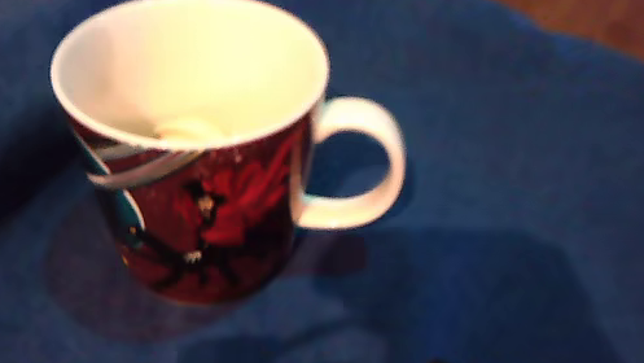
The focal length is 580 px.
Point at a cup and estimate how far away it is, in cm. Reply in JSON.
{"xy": [189, 92], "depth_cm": 20.9}
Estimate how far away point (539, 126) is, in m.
0.255
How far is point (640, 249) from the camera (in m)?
0.220
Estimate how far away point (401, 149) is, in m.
0.179
